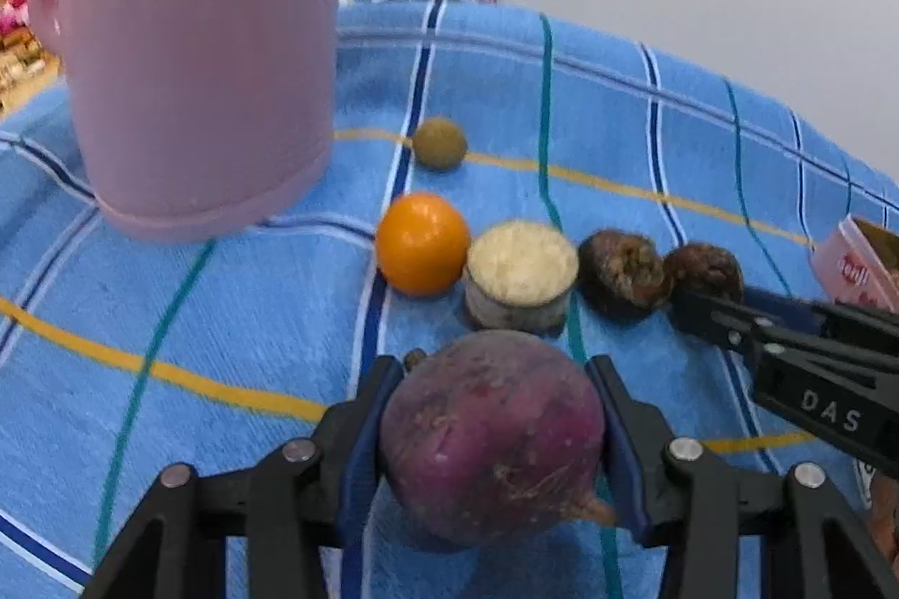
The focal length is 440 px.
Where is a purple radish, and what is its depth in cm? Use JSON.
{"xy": [490, 439], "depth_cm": 7.3}
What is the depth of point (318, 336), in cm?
13.6
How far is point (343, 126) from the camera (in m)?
0.231
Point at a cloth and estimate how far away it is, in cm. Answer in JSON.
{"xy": [264, 323], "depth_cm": 13.4}
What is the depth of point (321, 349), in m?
0.133
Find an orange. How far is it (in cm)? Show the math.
Location: (423, 236)
Endpoints: (407, 295), (434, 194)
Apparent span = √((434 - 407)² + (295 - 194)²) = 105 px
Real span ≈ 3.8 cm
Depth = focal length · real span / apparent span = 440 · 3.8 / 105 = 15.9 cm
